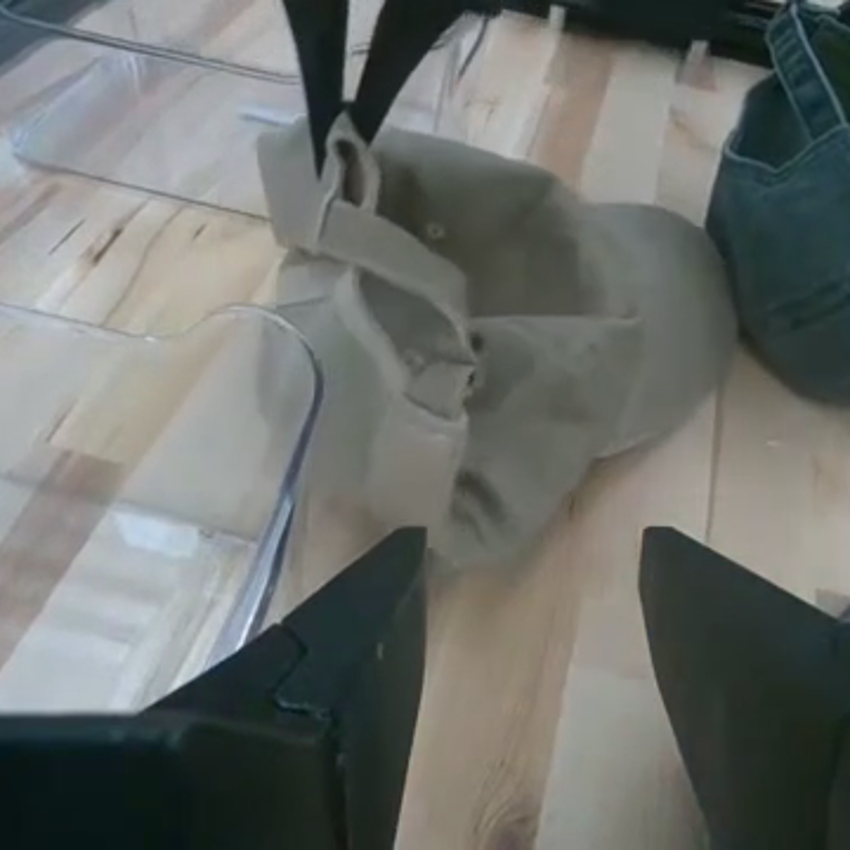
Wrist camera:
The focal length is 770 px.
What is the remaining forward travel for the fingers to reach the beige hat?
Approximately 13.4 cm.
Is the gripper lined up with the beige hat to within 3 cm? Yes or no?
yes
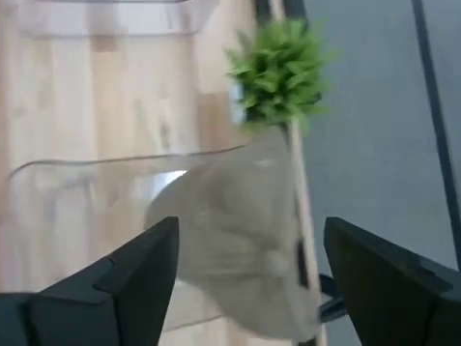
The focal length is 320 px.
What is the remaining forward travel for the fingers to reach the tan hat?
Approximately 6.8 cm.
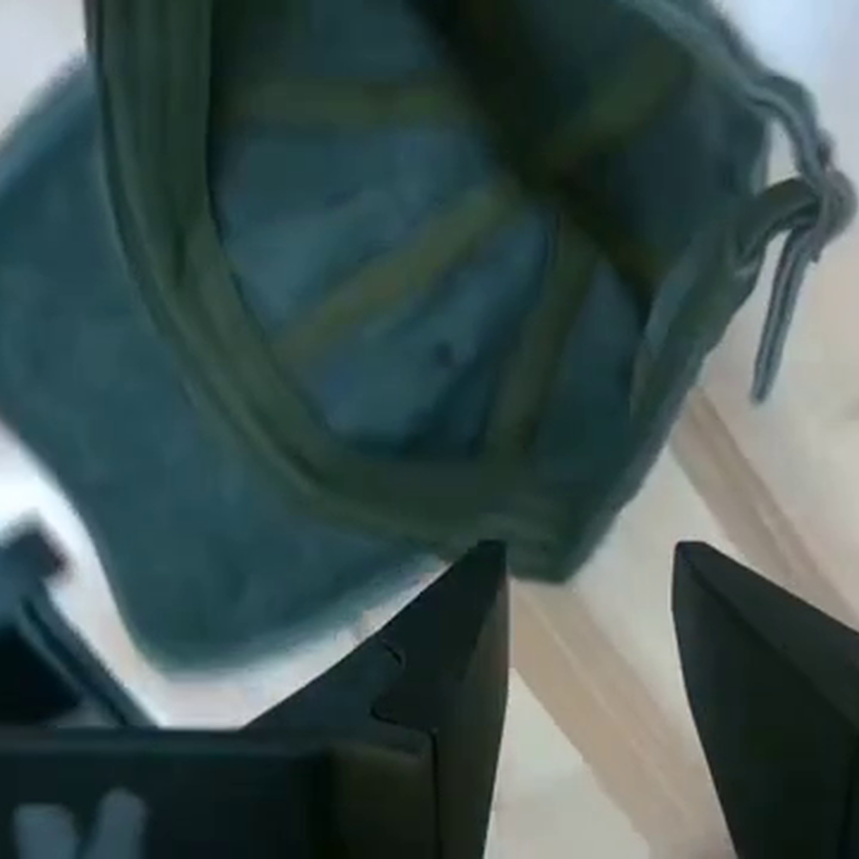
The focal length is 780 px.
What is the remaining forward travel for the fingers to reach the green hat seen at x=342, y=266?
Approximately 14.5 cm.
